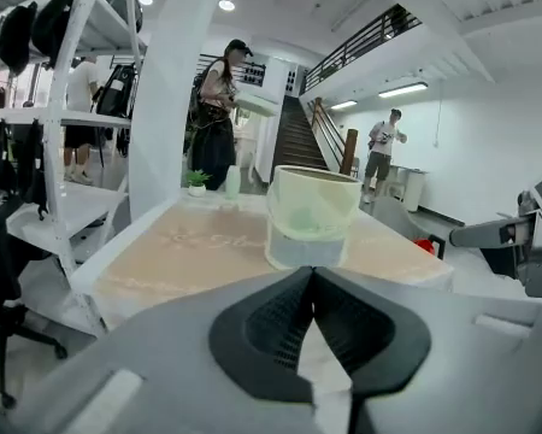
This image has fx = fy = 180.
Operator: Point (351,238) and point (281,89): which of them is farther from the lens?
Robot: Point (281,89).
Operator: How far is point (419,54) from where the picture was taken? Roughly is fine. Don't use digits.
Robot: One hundred thirty-five centimetres.
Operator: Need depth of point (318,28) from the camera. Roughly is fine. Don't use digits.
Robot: Three hundred seventy-six centimetres.
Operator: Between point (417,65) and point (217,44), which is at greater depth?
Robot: Point (217,44).
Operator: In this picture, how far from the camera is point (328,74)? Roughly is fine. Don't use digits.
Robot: Three hundred ninety-one centimetres.
